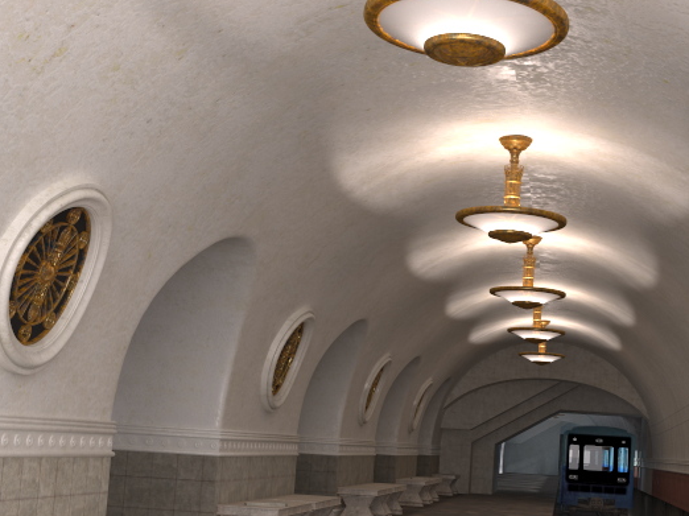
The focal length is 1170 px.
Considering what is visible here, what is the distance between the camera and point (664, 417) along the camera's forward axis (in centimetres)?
2453

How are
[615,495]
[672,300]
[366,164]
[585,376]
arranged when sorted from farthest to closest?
[615,495], [585,376], [672,300], [366,164]

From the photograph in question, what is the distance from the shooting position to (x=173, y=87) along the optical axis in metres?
7.27

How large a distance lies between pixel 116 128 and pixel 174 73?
0.47 meters

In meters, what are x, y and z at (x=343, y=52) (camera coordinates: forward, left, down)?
(8.02, -0.01, -1.38)

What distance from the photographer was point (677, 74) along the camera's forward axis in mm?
7764

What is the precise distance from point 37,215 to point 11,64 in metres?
1.13

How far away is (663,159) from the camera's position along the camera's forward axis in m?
9.79

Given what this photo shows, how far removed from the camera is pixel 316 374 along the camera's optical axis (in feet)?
56.6

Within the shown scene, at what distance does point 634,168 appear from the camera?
34.5 feet

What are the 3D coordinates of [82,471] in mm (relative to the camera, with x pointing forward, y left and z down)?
(8232, 1797, 1480)

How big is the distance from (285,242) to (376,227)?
1.90 metres

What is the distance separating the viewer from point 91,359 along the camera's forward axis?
8.25 metres

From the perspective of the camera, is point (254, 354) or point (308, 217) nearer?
point (308, 217)

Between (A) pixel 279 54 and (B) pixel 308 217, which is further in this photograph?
(B) pixel 308 217

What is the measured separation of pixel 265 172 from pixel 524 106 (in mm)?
2180

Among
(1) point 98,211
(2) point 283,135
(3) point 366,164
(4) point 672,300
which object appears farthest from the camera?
(4) point 672,300

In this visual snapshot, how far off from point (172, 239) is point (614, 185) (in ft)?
15.7

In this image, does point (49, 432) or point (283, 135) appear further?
point (283, 135)

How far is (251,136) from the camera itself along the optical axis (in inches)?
338

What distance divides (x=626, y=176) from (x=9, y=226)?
6197 millimetres

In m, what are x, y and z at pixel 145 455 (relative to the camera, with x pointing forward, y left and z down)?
(11.45, 1.90, 1.91)

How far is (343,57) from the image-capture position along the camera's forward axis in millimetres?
8114
